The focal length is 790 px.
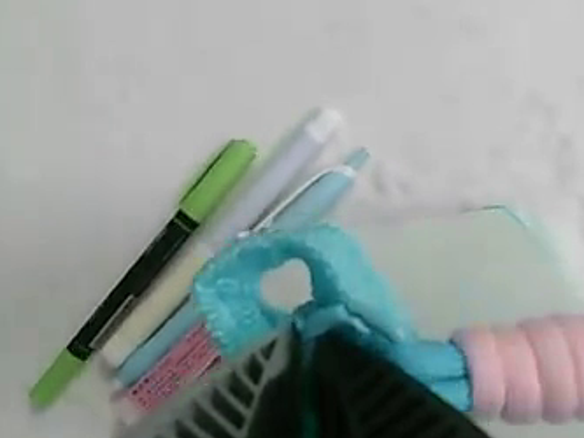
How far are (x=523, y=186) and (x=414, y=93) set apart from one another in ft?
0.189

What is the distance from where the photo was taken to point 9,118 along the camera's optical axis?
0.353 meters

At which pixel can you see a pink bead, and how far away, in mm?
[567, 363], 118 mm

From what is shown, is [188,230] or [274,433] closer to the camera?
[274,433]

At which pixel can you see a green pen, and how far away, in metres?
(144,267), 0.322 metres

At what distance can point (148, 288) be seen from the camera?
0.321m

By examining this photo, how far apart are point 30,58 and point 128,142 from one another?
6.1 cm

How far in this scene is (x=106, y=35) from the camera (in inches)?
13.71

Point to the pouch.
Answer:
(260, 284)

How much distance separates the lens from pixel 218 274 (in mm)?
146

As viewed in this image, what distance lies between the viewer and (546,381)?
0.388 feet

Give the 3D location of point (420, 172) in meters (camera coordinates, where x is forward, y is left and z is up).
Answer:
(0.314, -0.051, 0.019)

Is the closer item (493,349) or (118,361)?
(493,349)

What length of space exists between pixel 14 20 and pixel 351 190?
170 mm

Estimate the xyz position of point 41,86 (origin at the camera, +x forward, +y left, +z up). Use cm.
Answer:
(35.2, 10.9, 5.8)

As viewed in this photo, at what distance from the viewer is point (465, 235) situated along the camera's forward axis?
306 millimetres

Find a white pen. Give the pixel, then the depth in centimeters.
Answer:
(286, 169), 31.9 centimeters

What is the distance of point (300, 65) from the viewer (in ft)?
1.078

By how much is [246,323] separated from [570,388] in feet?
0.187

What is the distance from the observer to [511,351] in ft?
0.394
